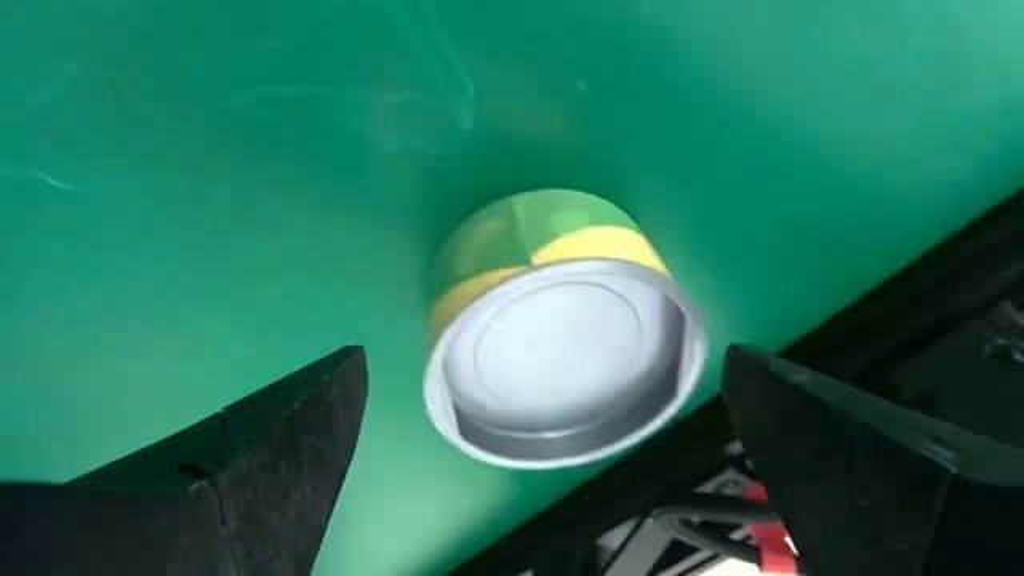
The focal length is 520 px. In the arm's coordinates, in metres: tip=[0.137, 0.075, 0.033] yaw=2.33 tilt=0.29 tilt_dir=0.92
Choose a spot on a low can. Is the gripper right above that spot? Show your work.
Low can: at (559, 352)
Spot straight below the gripper: (553, 335)
Offset right in the image ≈ 0.002 m
Offset up in the image ≈ -0.005 m
Image right, in the arm's axes = (cos(yaw), sin(yaw)) = (cos(2.33), sin(2.33)) = (-0.688, 0.725)
Image up, in the arm's axes = (-sin(yaw), cos(yaw)) = (-0.725, -0.688)
Move = offset right × image right + offset up × image up = 0.002 × (-0.688, 0.725) + (-0.005) × (-0.725, -0.688) = (0.002, 0.005) m
Target = tip + move = (0.137, 0.075) + (0.002, 0.005) = (0.139, 0.080) m
Distance to move = √(0.002² + 0.005²) = 0.005 m
Lined up (within 0.02 m)? 0.005 < 0.02, so yes
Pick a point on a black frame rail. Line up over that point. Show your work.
Black frame rail: at (896, 304)
Spot straight below the gripper: (553, 335)
Offset right in the image ≈ 0.110 m
Offset up in the image ≈ -0.019 m (as if seen from straight overhead; perspective puts the point's pixel above the landing spot)
Image right, in the arm's axes = (cos(yaw), sin(yaw)) = (cos(2.33), sin(2.33)) = (-0.688, 0.725)
Image up, in the arm's axes = (-sin(yaw), cos(yaw)) = (-0.725, -0.688)
Move = offset right × image right + offset up × image up = 0.110 × (-0.688, 0.725) + (-0.019) × (-0.725, -0.688) = (-0.062, 0.093) m
Target = tip + move = (0.137, 0.075) + (-0.062, 0.093) = (0.075, 0.168) m
Distance to move = √((-0.062)² + 0.093²) = 0.112 m
Lined up before moving (within 0.02 m)? 0.112 ≥ 0.02, so no
